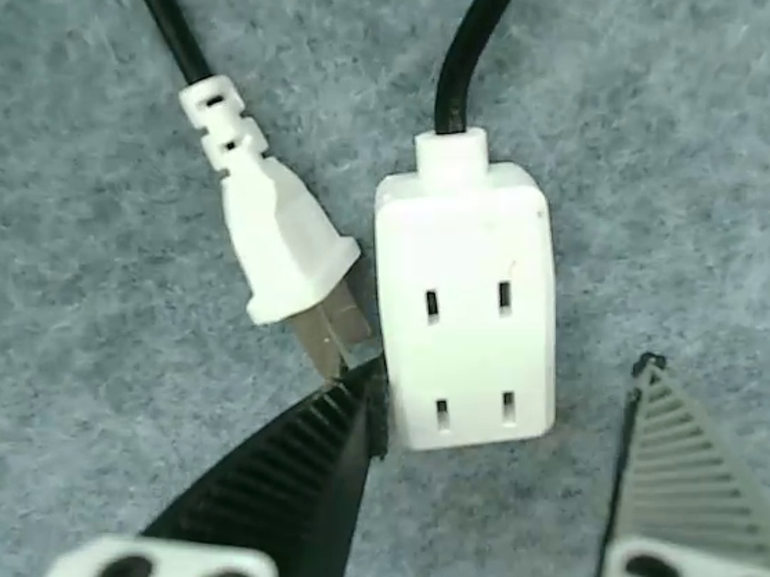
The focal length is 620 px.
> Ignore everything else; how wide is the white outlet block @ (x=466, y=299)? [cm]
Roughly 3cm
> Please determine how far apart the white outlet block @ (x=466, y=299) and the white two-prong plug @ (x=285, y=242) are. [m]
Roughly 0.03m
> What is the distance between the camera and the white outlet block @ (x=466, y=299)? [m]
Roughly 0.10m
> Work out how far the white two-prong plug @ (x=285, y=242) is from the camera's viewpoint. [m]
Roughly 0.10m
